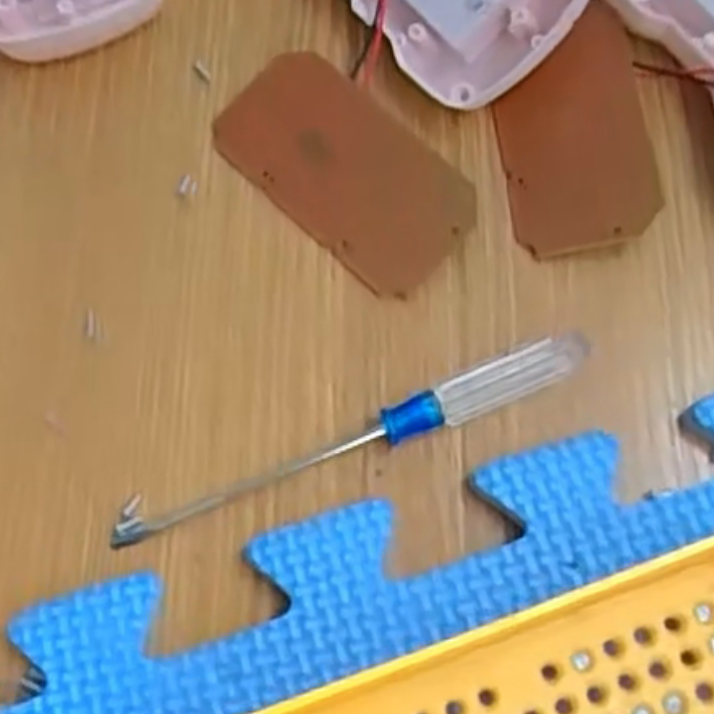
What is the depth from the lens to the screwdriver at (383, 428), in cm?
24.8
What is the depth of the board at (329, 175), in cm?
27.8
